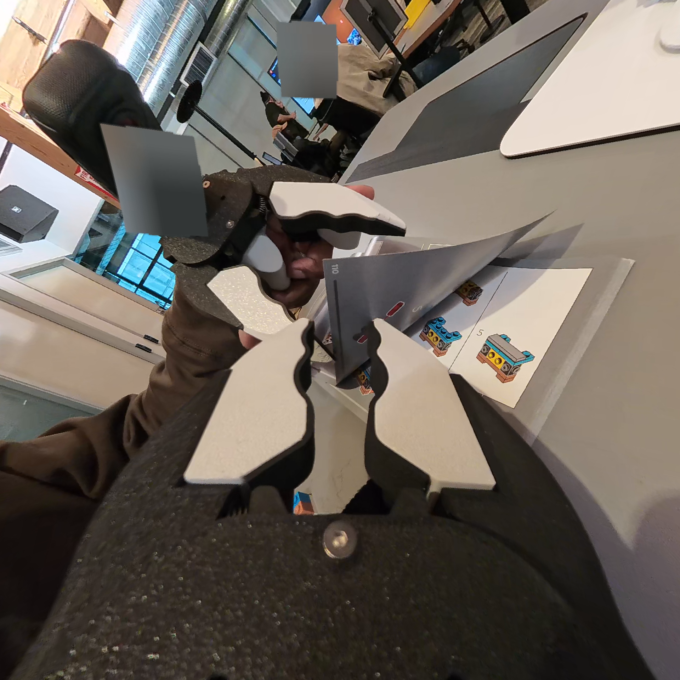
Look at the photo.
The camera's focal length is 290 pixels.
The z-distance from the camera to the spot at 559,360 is 12.3 cm.
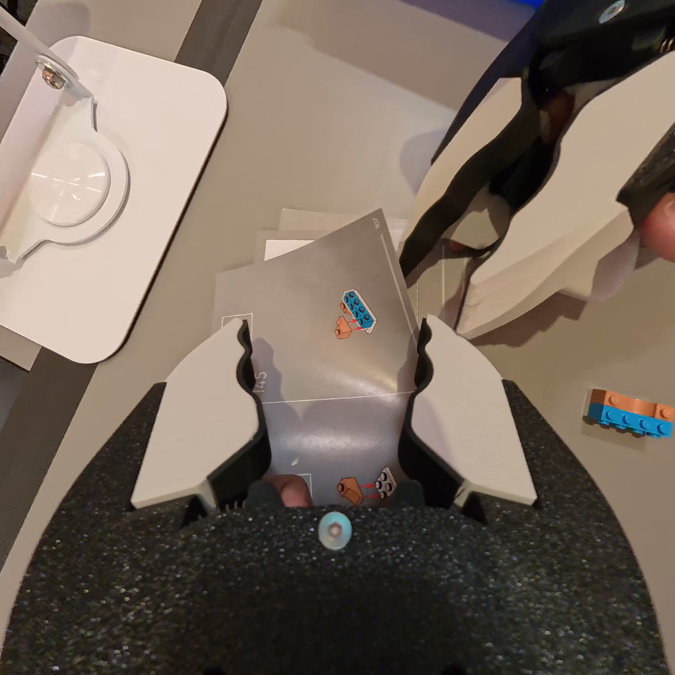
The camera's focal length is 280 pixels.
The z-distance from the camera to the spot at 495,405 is 8.0 cm.
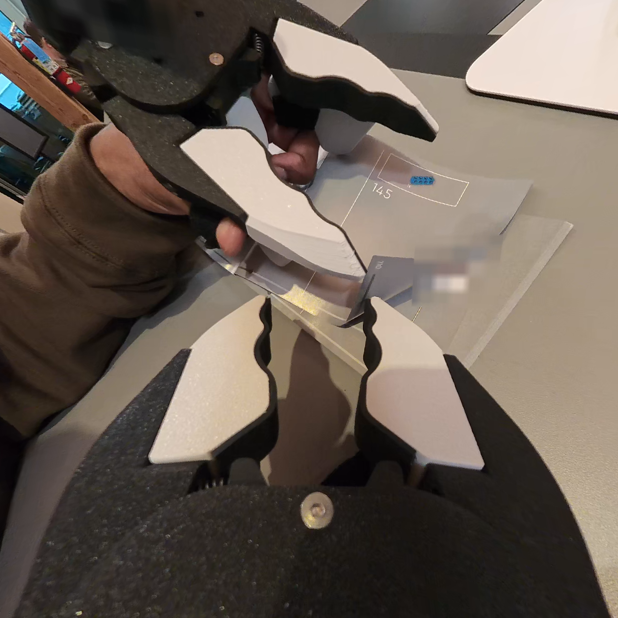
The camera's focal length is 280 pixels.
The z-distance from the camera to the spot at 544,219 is 14.7 cm.
